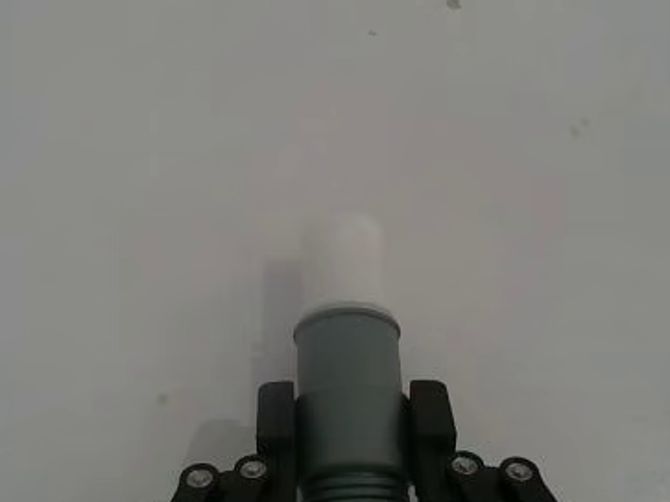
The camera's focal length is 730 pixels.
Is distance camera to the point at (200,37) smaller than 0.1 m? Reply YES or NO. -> NO
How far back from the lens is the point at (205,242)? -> It's 0.21 m away.
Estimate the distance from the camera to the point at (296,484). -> Around 0.14 m.
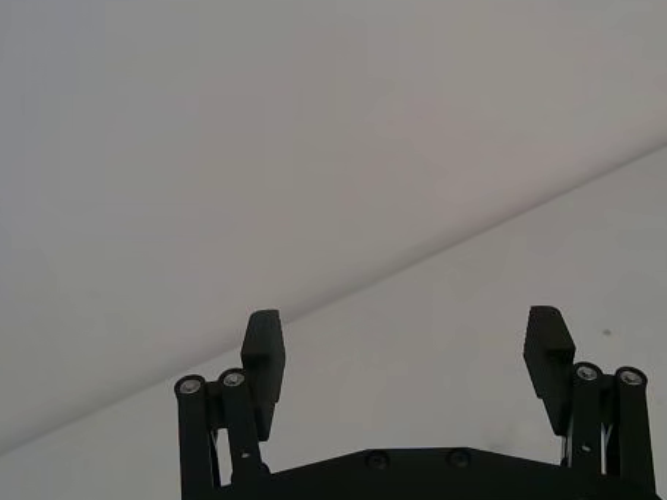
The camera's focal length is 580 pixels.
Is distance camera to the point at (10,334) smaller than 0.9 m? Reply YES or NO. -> YES
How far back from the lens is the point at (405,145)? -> It's 0.47 m away.
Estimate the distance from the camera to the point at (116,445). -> Around 0.37 m.
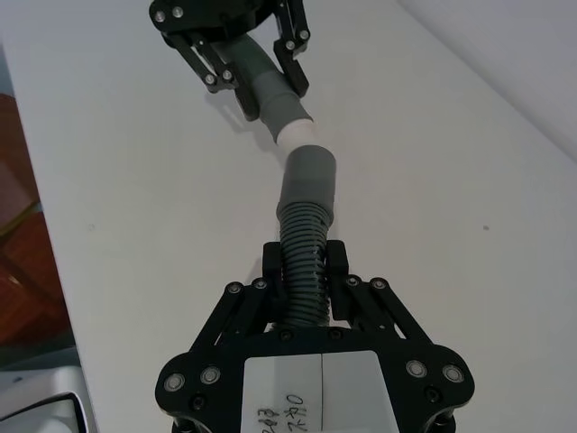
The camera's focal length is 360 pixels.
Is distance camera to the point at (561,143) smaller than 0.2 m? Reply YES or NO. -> NO
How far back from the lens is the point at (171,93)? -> It's 0.35 m away.
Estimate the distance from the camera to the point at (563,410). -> Around 0.24 m.
